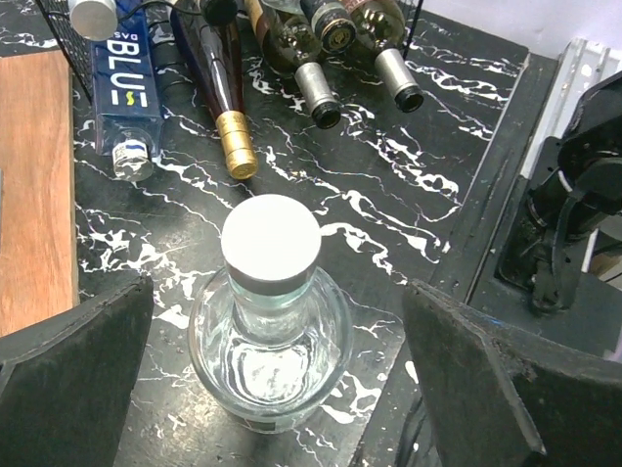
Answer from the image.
The surface at <446, 83> is at a depth of 53.0 cm.
In camera coordinates, the surface at <207, 242> has a depth of 39.8 cm.
Seen from the camera, the surface at <157, 193> lies at a depth of 41.8 cm.
From the lens, the surface at <231, 440> is about 32.0 cm away.
The surface at <287, 101> appears at a camera distance of 49.3 cm.
Looking through the camera, the surface at <72, 292> is about 34.9 cm away.
Measured from the camera, the surface at <149, 91> is 38.9 cm away.
